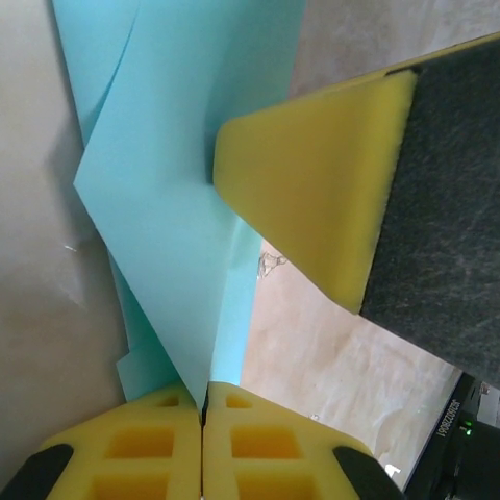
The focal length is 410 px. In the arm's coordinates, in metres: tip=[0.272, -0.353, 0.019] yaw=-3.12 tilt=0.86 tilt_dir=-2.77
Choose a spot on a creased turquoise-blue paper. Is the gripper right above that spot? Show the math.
Creased turquoise-blue paper: at (200, 63)
Going straight down, the gripper lands at: (189, 396)
Gap right in the image ≈ 0.000 m
Gap up in the image ≈ 0.072 m
Image right, in the arm's axes = (cos(yaw), sin(yaw)) = (cos(-3.12), sin(-3.12)) = (-1.000, -0.022)
Image up, in the arm's axes = (-sin(yaw), cos(yaw)) = (0.022, -1.000)
Move = gap right × image right + gap up × image up = 0.000 × (-1.000, -0.022) + 0.072 × (0.022, -1.000) = (0.002, -0.072) m
Target = tip + move = (0.272, -0.353) + (0.002, -0.072) = (0.274, -0.425) m
Length of the move = √(0.002² + (-0.072)²) = 0.072 m
Lined up (within 0.02 m)? 0.072 ≥ 0.02, so no
